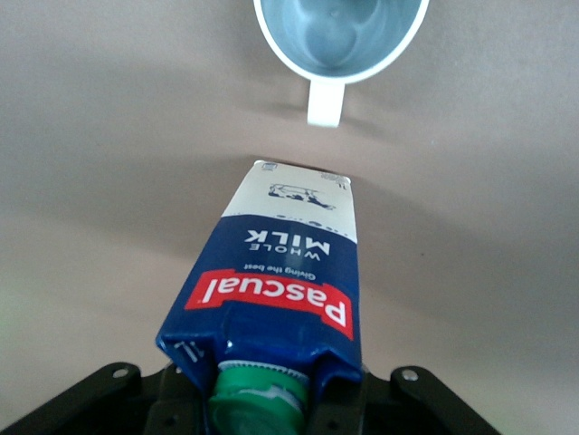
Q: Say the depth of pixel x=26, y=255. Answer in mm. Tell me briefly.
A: Pixel x=26, y=255 has a depth from the camera of 348 mm.
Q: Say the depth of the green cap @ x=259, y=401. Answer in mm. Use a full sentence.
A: The green cap @ x=259, y=401 has a depth from the camera of 99 mm.
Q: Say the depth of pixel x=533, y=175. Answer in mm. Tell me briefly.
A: Pixel x=533, y=175 has a depth from the camera of 276 mm.
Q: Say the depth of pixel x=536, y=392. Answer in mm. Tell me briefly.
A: Pixel x=536, y=392 has a depth from the camera of 368 mm.
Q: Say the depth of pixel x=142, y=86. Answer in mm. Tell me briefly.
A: Pixel x=142, y=86 has a depth from the camera of 272 mm.
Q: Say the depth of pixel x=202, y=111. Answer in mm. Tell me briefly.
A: Pixel x=202, y=111 has a depth from the camera of 276 mm.
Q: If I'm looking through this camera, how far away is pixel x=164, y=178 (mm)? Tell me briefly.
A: The camera's distance to pixel x=164, y=178 comes out to 302 mm.
